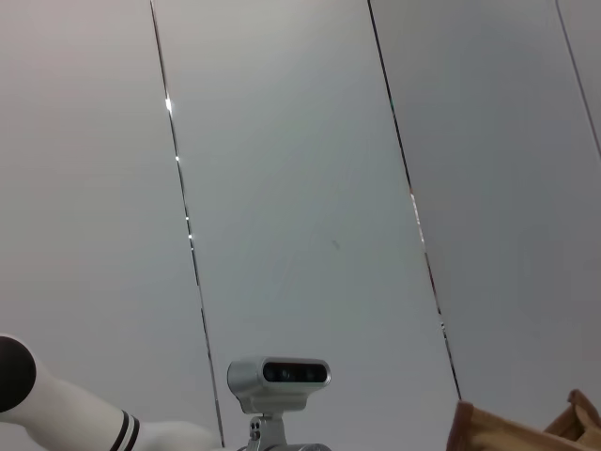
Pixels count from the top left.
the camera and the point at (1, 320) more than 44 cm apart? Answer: Yes.
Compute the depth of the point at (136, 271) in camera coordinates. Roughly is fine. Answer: Estimated at 89 cm.
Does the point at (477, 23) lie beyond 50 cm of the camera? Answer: Yes.
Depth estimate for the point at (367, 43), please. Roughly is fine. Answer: Around 107 cm.
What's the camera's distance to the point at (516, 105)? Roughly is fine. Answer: Close to 77 cm.
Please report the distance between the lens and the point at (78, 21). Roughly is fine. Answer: 94 cm or so.
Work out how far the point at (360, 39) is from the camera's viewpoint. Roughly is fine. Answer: About 107 cm from the camera.
